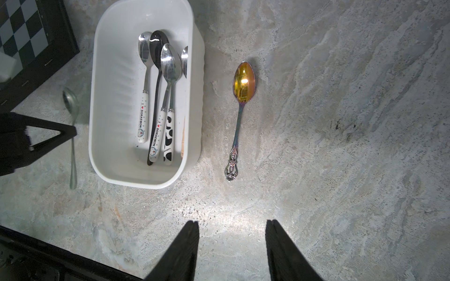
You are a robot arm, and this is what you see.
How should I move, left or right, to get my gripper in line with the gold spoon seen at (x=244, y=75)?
right
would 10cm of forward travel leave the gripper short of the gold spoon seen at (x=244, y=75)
Yep
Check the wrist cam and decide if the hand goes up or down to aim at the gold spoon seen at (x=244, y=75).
up
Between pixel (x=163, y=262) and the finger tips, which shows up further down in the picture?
Pixel (x=163, y=262)
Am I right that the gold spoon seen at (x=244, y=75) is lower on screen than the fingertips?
Nope
